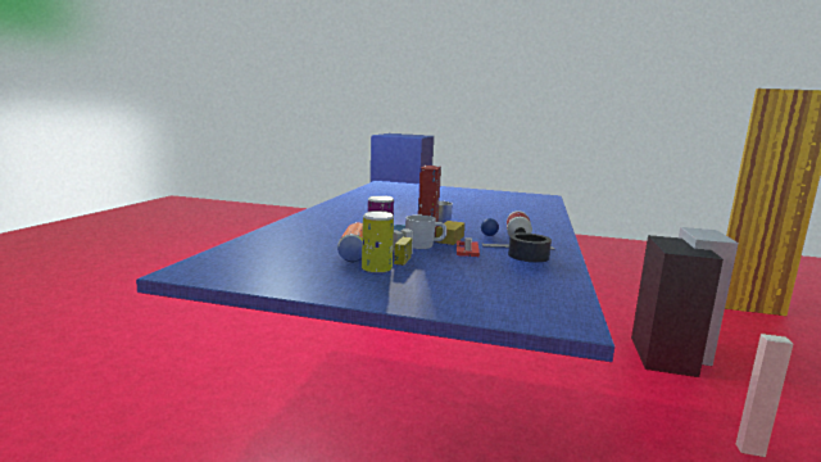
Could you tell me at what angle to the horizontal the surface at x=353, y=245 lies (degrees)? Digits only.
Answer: 90
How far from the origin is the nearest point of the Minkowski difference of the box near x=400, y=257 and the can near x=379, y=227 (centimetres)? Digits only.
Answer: 2.3
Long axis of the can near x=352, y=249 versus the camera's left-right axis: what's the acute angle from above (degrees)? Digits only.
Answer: 88
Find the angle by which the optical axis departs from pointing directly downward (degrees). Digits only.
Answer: 76
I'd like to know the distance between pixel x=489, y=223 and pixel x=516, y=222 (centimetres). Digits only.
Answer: 7.8
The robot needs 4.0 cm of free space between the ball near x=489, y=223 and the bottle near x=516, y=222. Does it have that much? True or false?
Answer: false
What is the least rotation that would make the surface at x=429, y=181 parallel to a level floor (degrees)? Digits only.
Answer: 90
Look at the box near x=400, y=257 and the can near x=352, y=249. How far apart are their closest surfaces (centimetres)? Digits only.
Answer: 6.3
